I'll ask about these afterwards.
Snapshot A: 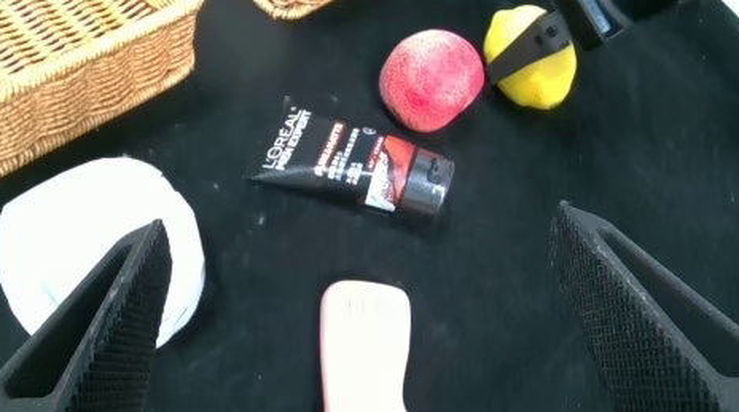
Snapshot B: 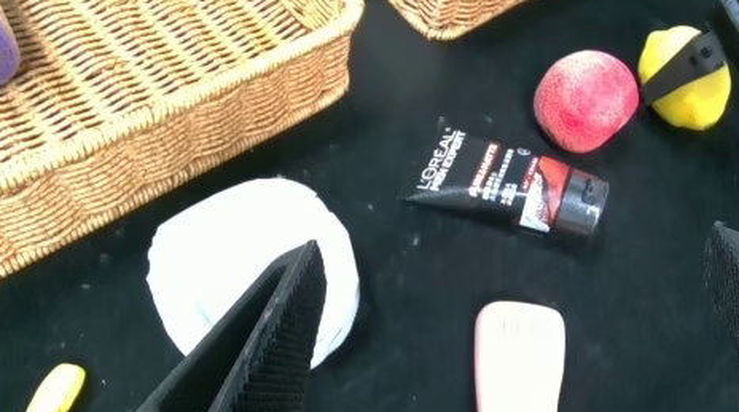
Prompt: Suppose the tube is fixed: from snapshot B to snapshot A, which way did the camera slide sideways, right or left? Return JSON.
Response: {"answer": "right"}

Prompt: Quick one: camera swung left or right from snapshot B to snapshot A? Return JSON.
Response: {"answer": "right"}

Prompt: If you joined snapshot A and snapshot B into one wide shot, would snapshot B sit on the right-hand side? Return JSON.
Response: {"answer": "no"}

